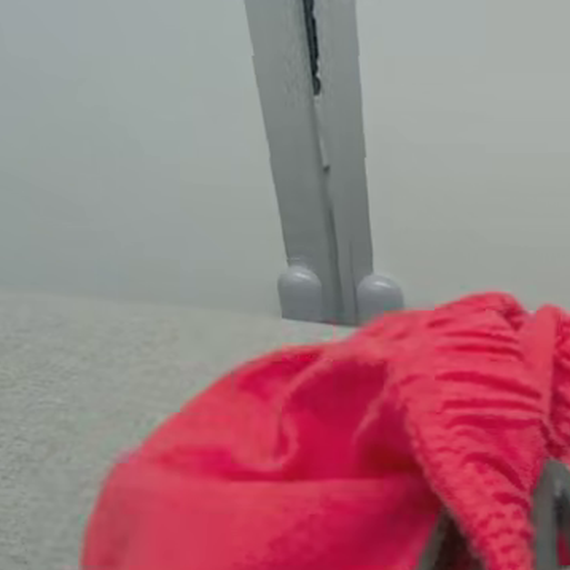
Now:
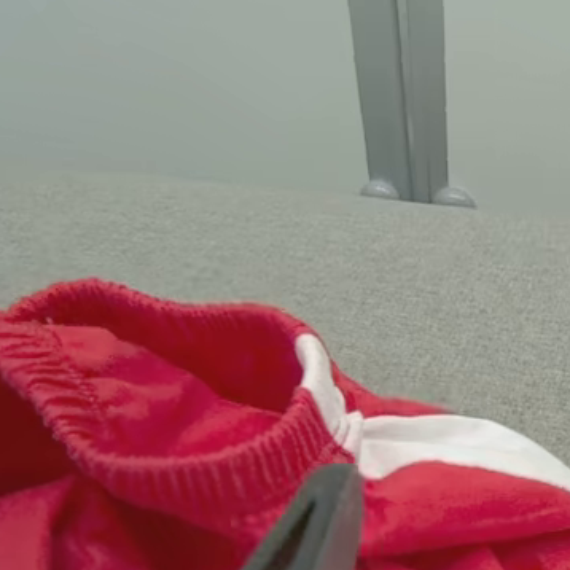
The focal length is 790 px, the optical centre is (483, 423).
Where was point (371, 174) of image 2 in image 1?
[289, 256]
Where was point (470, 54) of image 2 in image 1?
[391, 138]
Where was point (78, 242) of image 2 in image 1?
out of view
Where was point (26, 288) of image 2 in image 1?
out of view
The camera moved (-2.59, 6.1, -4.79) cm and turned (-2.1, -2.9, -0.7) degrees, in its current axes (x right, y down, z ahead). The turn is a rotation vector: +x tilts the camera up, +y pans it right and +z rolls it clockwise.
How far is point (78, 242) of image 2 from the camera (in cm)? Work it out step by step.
In image 1: out of view, so can't triangulate
Depth by eye ≈ 36.0 cm
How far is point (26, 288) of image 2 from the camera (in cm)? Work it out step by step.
In image 1: out of view, so can't triangulate
Depth by eye ≈ 32.5 cm
